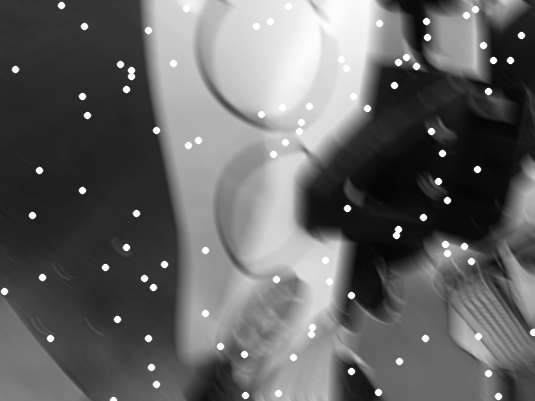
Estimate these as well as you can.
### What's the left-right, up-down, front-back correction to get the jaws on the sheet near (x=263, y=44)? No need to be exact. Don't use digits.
Left one centimetre / up eight centimetres / forward one centimetre

